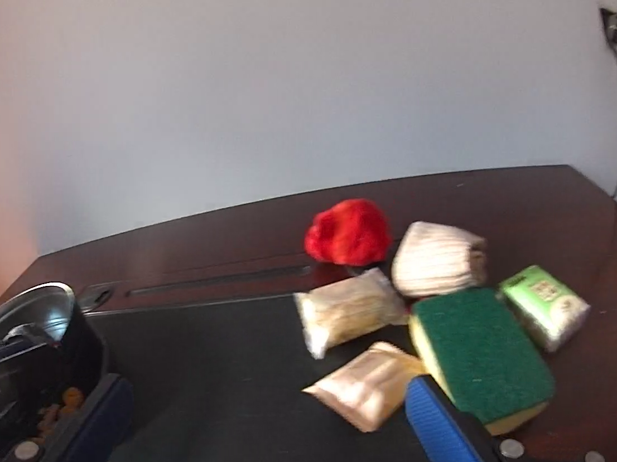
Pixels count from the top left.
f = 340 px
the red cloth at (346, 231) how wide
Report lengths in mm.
Looks like 77 mm.

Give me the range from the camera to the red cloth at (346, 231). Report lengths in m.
I'd say 0.308 m.

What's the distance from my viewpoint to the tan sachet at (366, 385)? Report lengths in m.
Depth: 0.187 m.

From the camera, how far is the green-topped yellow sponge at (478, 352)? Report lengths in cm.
Approximately 17.0 cm.

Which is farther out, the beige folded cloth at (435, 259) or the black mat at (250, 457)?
The beige folded cloth is the farther one.

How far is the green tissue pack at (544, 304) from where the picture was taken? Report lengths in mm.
The camera is 184 mm from the green tissue pack at (544, 304).

